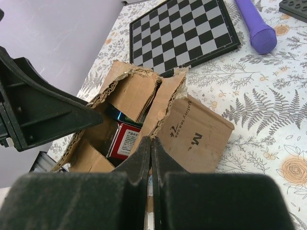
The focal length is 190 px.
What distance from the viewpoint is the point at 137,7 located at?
2.512 feet

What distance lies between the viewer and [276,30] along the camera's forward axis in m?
0.414

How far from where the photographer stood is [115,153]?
24.9 cm

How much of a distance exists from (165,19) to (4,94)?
1.817 feet

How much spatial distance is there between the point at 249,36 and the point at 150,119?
0.397 m

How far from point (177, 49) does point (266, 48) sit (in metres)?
0.222

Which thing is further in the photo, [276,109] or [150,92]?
[276,109]

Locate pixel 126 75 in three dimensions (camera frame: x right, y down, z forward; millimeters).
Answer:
(-32, -49, 222)

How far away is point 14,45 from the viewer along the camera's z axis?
1.965 feet

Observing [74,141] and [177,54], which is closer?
[74,141]

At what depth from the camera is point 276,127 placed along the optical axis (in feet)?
1.135

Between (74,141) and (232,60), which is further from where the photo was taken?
(232,60)

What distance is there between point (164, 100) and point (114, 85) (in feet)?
0.248

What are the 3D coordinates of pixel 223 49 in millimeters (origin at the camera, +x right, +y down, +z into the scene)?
(166, -161, 444)

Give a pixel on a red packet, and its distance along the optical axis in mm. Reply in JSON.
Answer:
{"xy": [125, 139], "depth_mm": 253}

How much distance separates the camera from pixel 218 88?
43.7cm

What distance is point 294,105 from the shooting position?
34.3 centimetres

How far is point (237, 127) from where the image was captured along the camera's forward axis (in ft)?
1.255
